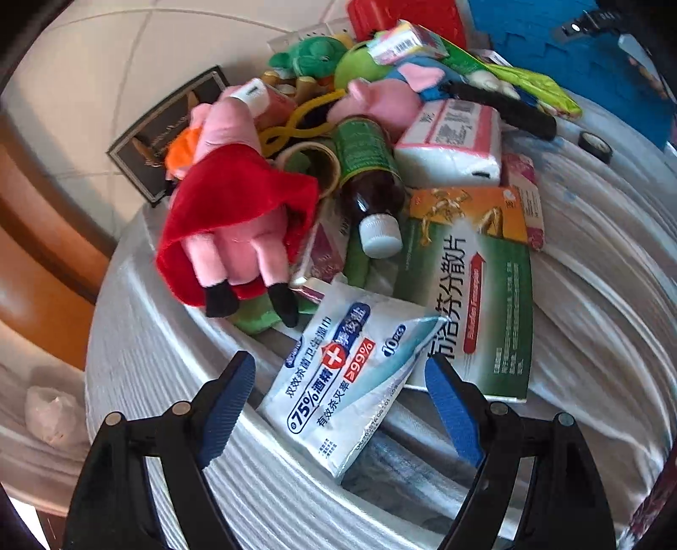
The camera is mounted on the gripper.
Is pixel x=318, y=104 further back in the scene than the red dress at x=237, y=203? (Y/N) Y
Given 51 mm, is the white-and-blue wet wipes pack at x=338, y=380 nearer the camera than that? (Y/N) N
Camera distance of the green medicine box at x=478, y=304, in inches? roughly 4.9 in
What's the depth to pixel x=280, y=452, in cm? roughly 12.0 cm
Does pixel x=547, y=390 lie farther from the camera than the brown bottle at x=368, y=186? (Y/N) N
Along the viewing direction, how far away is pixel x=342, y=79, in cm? roughly 31.4 cm
